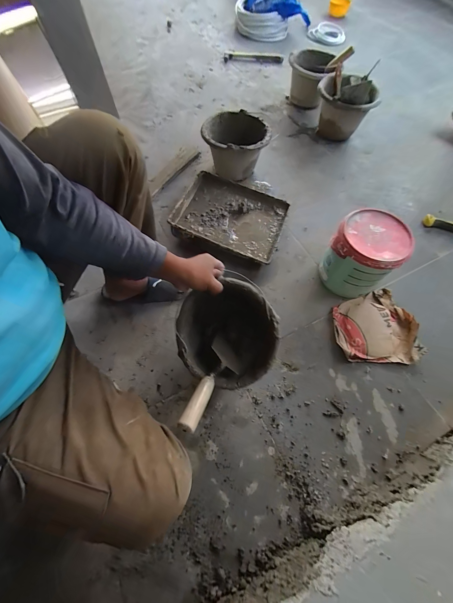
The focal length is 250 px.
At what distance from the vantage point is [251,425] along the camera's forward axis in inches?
24.62

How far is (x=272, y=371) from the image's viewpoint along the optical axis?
68.6cm

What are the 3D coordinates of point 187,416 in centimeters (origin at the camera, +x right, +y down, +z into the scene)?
(-7.2, 21.5, 47.1)

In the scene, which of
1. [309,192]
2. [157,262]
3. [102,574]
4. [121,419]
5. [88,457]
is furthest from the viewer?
[309,192]

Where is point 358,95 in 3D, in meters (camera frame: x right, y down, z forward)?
(0.496, -0.777, 0.951)

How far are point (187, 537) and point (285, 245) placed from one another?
2.658 ft

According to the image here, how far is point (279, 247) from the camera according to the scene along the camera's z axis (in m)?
0.86

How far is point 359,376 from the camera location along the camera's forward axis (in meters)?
0.68

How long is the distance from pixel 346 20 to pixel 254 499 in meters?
2.84

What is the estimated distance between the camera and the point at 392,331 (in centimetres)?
72.4

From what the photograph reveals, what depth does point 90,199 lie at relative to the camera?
364 mm

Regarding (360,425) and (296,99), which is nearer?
(360,425)

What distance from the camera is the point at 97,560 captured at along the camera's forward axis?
0.51 meters

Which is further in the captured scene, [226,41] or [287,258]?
[226,41]

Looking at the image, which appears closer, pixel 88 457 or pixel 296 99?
pixel 88 457

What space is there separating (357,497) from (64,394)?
624mm

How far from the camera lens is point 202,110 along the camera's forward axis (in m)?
1.21

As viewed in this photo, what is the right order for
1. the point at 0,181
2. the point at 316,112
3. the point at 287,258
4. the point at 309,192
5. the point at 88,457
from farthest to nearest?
the point at 316,112 → the point at 309,192 → the point at 287,258 → the point at 88,457 → the point at 0,181

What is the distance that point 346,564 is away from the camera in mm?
389

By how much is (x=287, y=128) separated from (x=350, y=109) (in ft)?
0.95

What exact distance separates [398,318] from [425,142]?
87.8 centimetres

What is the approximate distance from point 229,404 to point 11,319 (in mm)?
514

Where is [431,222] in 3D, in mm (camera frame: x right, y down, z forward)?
(749, -290, 923)
